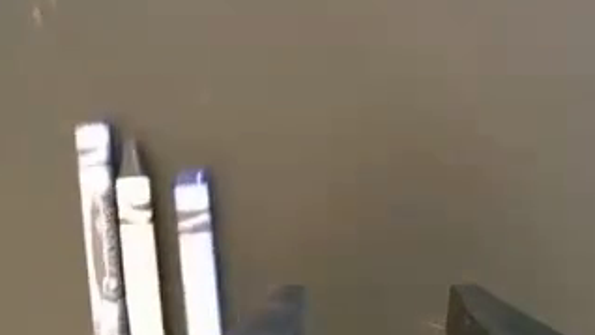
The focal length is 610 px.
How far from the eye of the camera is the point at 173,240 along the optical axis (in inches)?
6.27

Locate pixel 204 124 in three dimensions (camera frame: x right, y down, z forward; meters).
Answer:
(-0.024, -0.011, 0.159)

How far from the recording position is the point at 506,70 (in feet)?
0.487

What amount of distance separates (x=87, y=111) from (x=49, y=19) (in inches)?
1.06

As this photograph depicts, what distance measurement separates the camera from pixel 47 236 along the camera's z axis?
0.165 meters

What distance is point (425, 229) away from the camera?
0.150 m

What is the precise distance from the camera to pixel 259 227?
0.156 meters

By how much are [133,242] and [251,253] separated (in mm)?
31

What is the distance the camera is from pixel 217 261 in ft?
0.517

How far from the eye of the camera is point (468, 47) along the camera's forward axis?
0.150m

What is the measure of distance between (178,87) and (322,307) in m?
0.068

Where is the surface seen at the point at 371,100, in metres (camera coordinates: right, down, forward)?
(0.019, -0.017, 0.153)

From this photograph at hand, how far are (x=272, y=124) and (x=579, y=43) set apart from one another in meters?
0.077

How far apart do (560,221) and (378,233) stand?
4.4 centimetres

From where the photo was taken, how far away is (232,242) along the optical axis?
15.7 cm

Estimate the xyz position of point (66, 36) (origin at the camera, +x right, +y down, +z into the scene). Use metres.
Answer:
(-0.062, -0.035, 0.165)

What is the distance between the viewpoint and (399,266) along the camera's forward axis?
15.1 cm

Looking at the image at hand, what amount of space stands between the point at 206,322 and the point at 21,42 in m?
0.091
